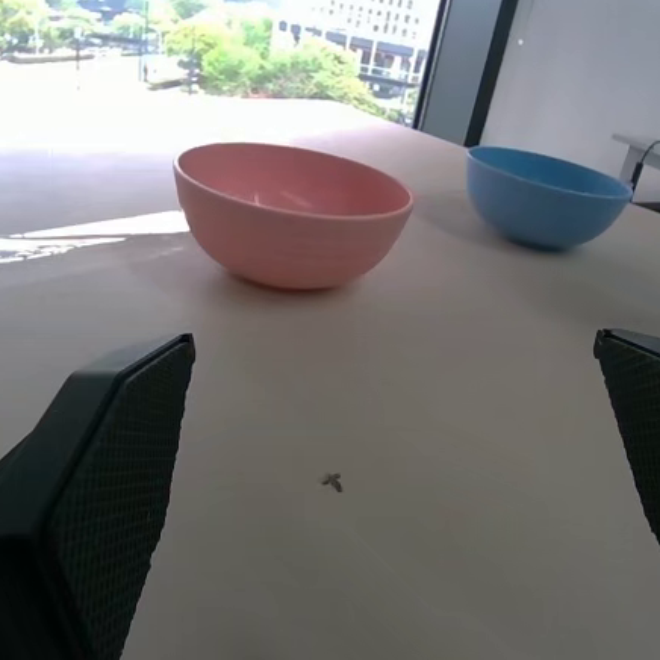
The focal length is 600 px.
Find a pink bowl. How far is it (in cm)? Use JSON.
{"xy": [286, 217], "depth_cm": 26.6}
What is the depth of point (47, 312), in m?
0.28
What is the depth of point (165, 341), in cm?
9.7
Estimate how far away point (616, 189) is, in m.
0.49
